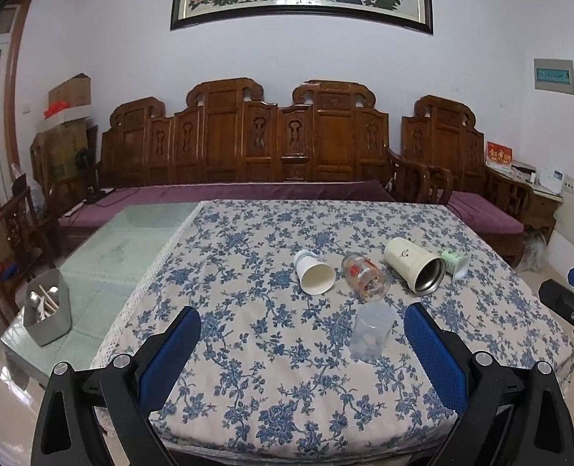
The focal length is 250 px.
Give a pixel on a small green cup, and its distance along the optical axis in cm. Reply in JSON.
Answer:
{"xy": [456, 263], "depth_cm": 47.8}

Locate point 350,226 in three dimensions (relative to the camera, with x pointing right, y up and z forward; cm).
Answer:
(19.3, 2.1, 75.2)

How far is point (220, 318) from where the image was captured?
0.430 meters

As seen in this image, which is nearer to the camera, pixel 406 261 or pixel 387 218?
pixel 406 261

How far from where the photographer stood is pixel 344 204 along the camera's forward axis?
35.74 inches

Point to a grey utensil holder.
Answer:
(47,312)

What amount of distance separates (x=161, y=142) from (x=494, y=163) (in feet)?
8.044

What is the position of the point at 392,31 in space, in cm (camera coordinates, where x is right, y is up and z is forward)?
(67.8, 135.8, 117.0)

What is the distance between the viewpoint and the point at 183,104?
1475mm

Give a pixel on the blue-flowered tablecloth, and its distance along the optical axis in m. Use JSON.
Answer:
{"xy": [263, 351], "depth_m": 0.366}

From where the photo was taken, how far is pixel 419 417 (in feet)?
0.788

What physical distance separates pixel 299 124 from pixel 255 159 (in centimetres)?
34.7

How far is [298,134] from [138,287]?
129.1 centimetres

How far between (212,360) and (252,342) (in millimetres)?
73

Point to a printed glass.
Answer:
[365,277]

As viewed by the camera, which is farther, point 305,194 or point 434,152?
point 434,152

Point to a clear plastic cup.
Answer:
(371, 330)

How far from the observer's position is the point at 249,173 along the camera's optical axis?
1.541 meters

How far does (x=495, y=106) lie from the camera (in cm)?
126.3

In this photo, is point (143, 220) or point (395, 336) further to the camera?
point (143, 220)

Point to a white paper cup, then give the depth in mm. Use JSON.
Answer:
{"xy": [314, 272], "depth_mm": 473}

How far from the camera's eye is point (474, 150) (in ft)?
4.553

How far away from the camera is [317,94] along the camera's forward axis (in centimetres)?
139.8
